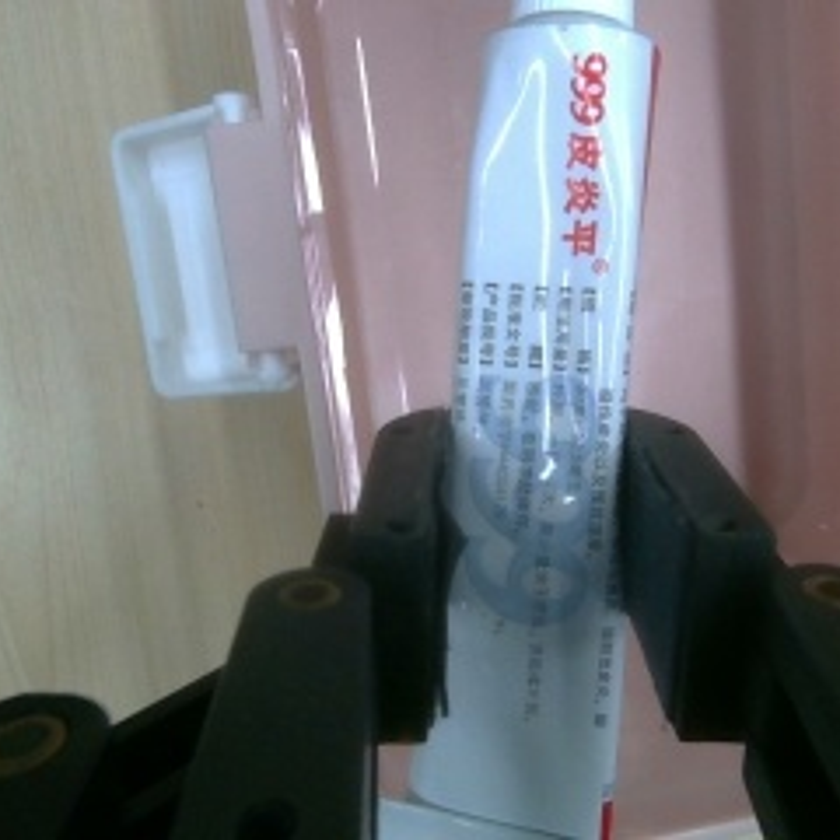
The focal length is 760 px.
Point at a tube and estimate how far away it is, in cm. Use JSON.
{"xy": [516, 761], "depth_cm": 8.3}
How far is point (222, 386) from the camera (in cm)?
12.9
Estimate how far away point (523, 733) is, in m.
0.082
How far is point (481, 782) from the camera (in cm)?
8.4
